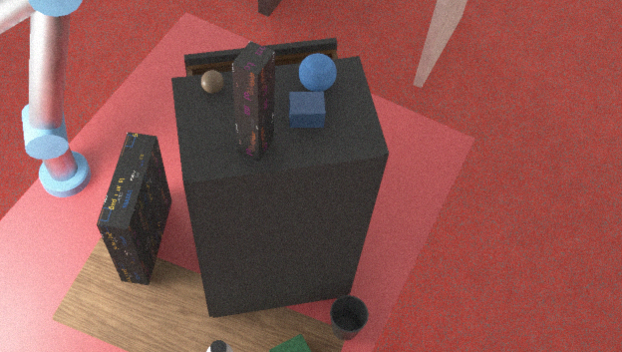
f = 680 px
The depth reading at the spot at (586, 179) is 2.5 metres.
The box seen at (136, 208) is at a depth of 1.2 metres.
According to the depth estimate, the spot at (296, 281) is 1.3 metres from the camera.
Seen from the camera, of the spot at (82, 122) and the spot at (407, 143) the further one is the spot at (82, 122).
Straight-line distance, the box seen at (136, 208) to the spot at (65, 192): 0.4 metres.
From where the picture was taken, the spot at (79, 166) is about 1.5 metres away.
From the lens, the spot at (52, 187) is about 1.5 metres away.
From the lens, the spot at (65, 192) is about 1.5 metres away.
